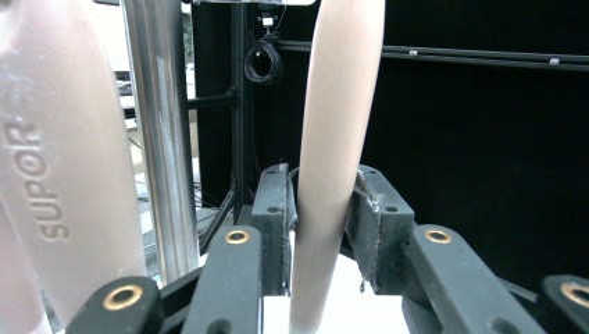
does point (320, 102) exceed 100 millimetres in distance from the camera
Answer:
No
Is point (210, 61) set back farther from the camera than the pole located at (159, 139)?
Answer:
Yes
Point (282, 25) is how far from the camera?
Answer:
120.2 centimetres
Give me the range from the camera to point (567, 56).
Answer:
75.5 centimetres
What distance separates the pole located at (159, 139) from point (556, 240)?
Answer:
114.5 centimetres
